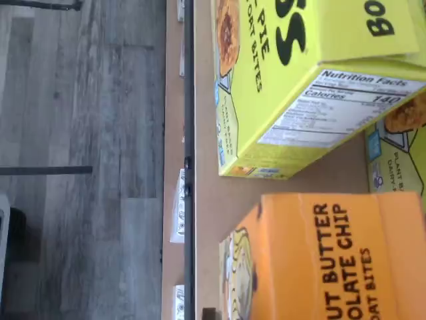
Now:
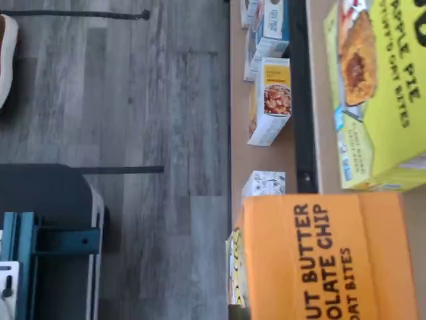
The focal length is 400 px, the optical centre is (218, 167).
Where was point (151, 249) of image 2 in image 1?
[75, 256]
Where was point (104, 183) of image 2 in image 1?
[24, 185]
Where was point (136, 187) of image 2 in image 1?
[60, 188]
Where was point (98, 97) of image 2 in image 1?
[21, 90]
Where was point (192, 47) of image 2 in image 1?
[126, 40]
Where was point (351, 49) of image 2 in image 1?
[224, 9]
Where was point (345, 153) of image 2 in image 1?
[219, 133]
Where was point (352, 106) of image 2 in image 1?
[224, 76]
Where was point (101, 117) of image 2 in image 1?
[23, 112]
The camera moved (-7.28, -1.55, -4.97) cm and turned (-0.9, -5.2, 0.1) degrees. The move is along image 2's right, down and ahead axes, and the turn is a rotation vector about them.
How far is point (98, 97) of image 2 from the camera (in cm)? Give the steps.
In image 1: (21, 90)
Lens distortion: small
Without the rotation = (21, 90) rotated by (0.9, 5.2, -0.1) degrees = (64, 87)
Parallax in x = 64 - 98 = -34 px
Pixels from centre = 64 - 218 = -154 px
Depth = (focal length · move right - pixels from centre · move ahead) / parallax = (400 · (-7.28) - (-154) · (-4.97)) / (-34) = (-2912 - 765.38) / (-34) = -3677.38 / (-34) = 108.2 cm
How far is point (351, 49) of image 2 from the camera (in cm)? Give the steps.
In image 1: (224, 9)
Lens distortion: small
Without the rotation = (224, 9) rotated by (0.9, 5.2, -0.1) degrees = (260, 1)
Parallax in x = 260 - 351 = -91 px
Pixels from centre = 260 - 218 = 42 px
Depth = (focal length · move right - pixels from centre · move ahead) / parallax = (400 · (-7.28) - 42 · (-4.97)) / (-91) = (-2912 - (-208.74)) / (-91) = -2703.26 / (-91) = 29.7 cm
